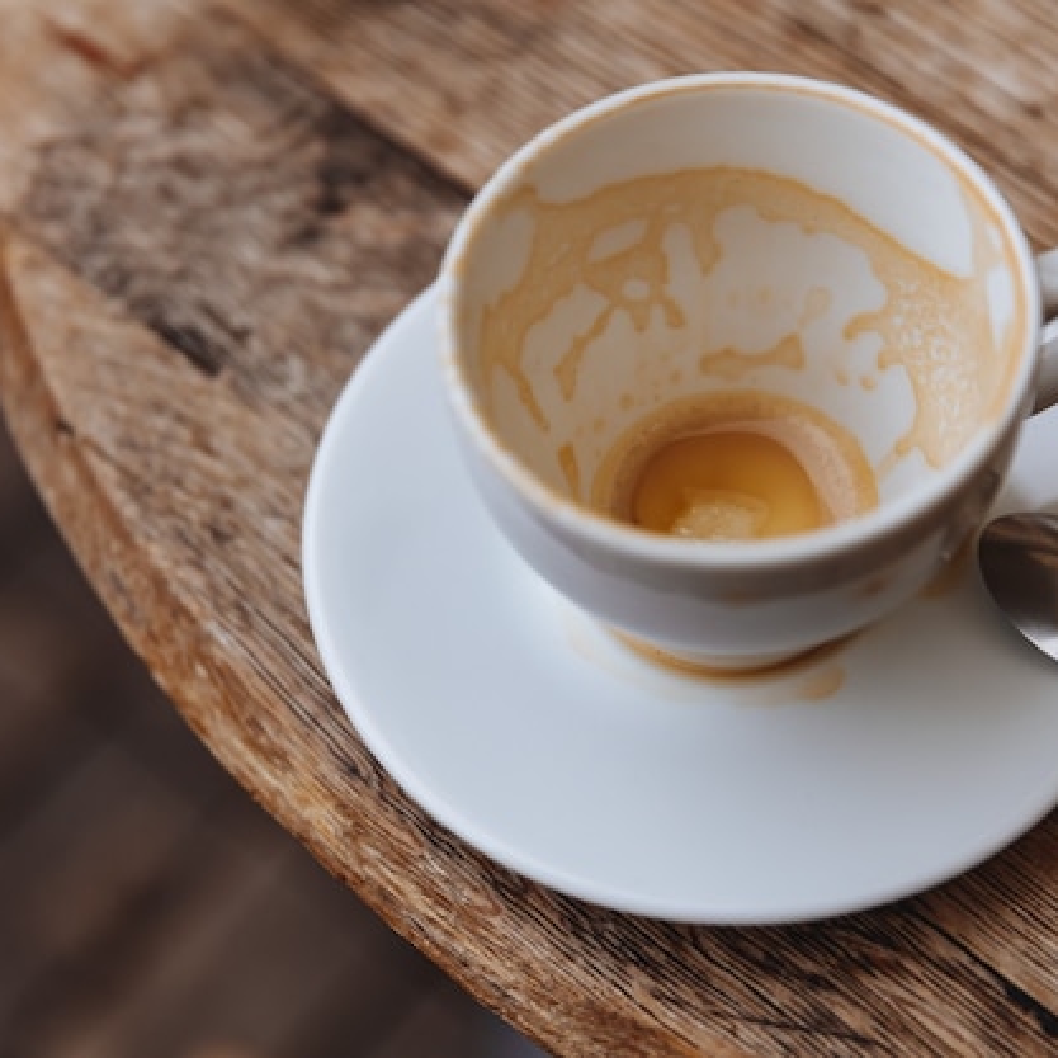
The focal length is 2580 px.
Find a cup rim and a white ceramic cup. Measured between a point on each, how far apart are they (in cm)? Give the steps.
Cup rim: at (777, 544), depth ≈ 38.5 cm
White ceramic cup: at (775, 313), depth ≈ 47.2 cm
Gap across the image ≈ 4.2 cm
Depth gap = 47.2 − 38.5 = 8.7 cm
Total distance = √(gap across the image² + depth gap²) = √(4.2² + 8.7²) = 9.7 cm
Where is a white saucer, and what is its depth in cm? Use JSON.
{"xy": [671, 739], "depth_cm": 43.2}
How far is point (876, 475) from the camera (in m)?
0.47
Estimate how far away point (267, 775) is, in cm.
45.9
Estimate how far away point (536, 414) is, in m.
0.45
